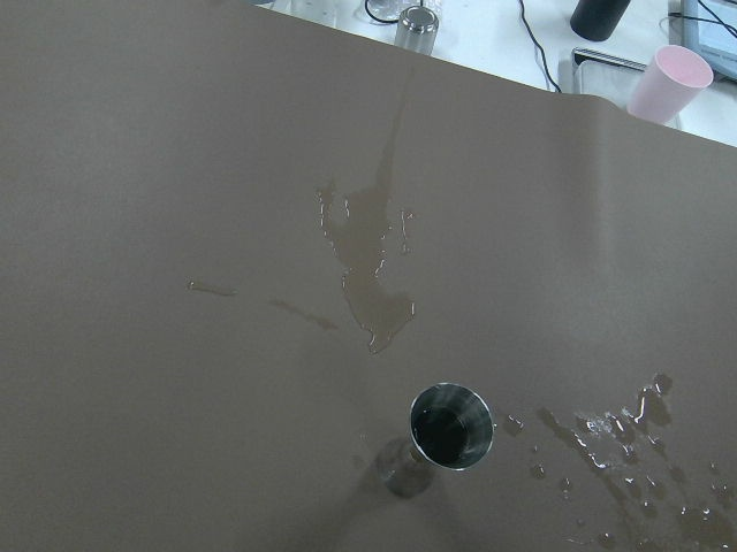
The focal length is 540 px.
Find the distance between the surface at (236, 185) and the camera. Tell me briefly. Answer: 0.490 m from the camera.
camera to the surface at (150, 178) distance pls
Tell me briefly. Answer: That's 0.481 m.
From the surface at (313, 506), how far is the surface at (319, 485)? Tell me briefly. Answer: Somewhere around 0.014 m.
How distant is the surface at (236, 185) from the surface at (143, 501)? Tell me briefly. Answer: Just about 0.272 m.
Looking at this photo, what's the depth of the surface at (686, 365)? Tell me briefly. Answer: Close to 0.461 m.
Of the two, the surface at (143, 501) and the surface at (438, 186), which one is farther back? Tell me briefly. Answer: The surface at (438, 186) is the farther one.
